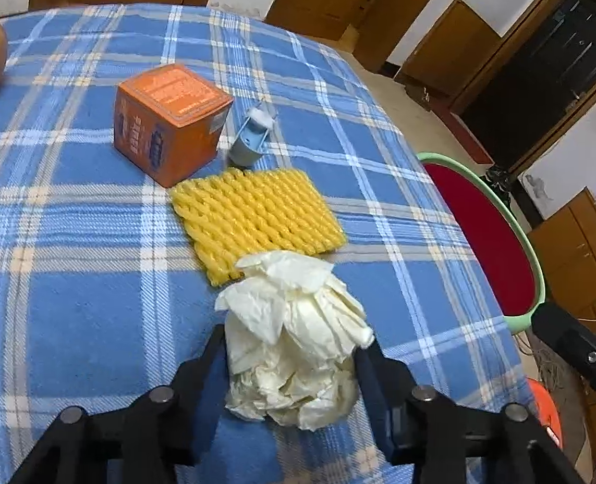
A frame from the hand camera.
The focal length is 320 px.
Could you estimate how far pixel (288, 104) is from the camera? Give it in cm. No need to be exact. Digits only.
26
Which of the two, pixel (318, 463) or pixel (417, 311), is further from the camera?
pixel (417, 311)
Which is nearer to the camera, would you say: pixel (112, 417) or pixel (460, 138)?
pixel (112, 417)
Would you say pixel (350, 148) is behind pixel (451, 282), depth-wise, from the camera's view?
Yes.
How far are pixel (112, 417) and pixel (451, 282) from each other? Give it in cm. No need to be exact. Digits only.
23
